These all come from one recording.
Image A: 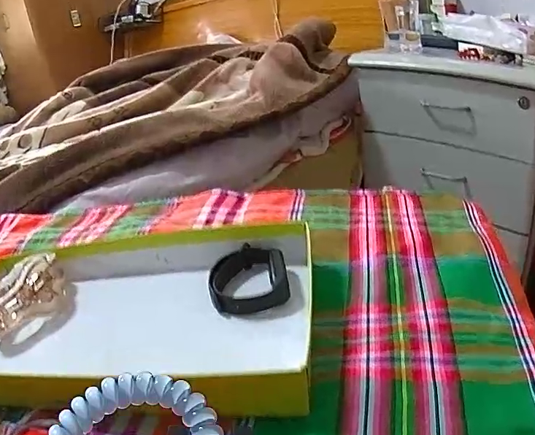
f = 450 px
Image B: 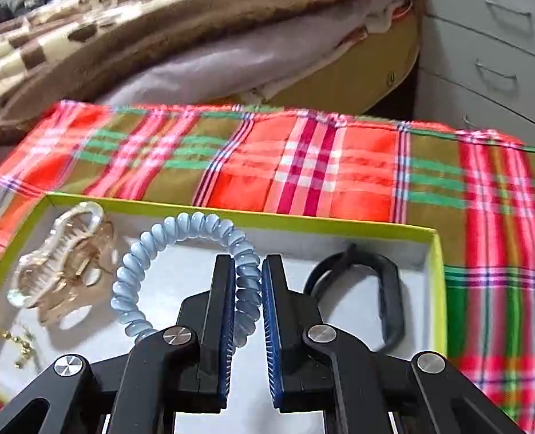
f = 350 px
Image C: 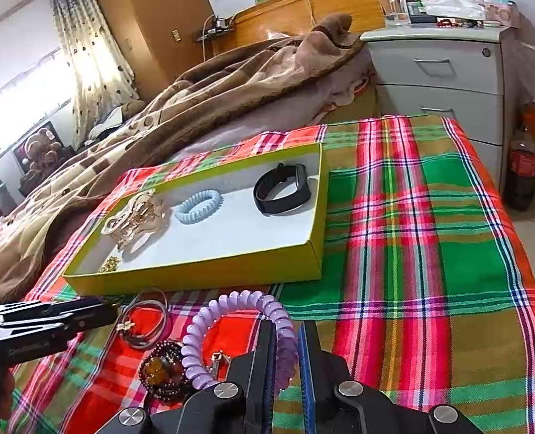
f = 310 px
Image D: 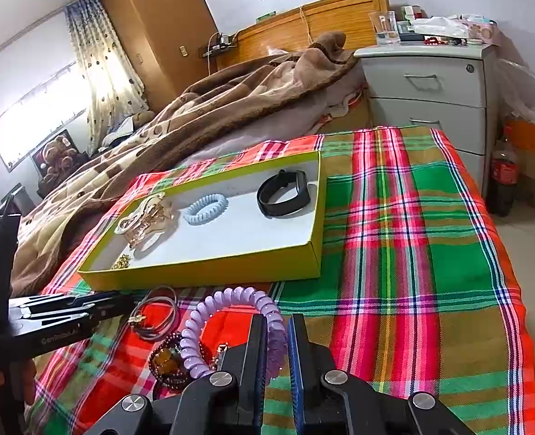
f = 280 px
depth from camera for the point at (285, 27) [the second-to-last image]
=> 1.419 m.
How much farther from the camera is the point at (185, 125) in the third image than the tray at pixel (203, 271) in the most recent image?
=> 0.485 m.
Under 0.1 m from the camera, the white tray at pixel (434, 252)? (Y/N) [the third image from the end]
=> N.
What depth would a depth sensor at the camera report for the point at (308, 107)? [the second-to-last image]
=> 0.756 m.
